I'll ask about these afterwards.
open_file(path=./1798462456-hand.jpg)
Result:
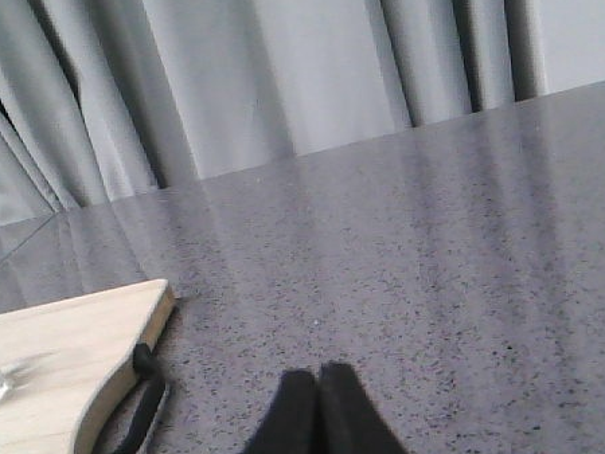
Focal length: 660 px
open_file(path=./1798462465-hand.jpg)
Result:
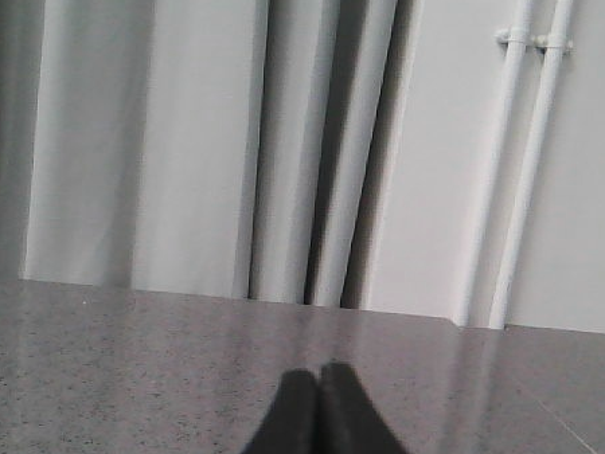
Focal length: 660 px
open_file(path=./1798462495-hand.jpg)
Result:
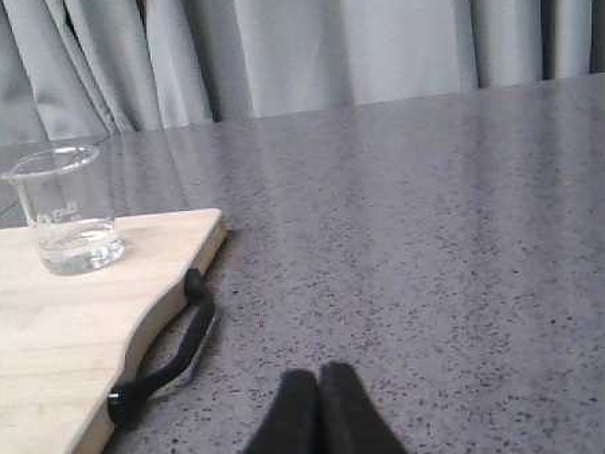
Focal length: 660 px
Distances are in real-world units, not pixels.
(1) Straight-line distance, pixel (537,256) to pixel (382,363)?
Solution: 118 mm.
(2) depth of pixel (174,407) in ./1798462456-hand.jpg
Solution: 314 mm.
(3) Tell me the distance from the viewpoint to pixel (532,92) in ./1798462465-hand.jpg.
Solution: 783 mm.
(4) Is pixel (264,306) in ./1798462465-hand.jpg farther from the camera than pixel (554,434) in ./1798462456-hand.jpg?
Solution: Yes.
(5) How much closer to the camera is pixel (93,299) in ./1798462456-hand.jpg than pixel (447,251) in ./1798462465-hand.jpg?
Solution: 387 mm.
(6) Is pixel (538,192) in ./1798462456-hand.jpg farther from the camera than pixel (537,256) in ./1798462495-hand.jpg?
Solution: Yes.
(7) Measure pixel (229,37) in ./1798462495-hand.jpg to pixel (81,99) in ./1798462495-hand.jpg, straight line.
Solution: 183 mm.
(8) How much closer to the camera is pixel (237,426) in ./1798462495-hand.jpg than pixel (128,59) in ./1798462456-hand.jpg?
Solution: 476 mm.
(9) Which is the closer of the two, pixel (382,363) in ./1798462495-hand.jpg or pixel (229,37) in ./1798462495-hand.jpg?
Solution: Pixel (382,363) in ./1798462495-hand.jpg.
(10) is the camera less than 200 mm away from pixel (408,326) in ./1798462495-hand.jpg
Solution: No.
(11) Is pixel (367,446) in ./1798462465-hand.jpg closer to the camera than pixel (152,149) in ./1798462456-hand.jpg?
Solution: Yes.
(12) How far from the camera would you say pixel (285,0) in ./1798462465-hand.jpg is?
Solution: 737 mm.
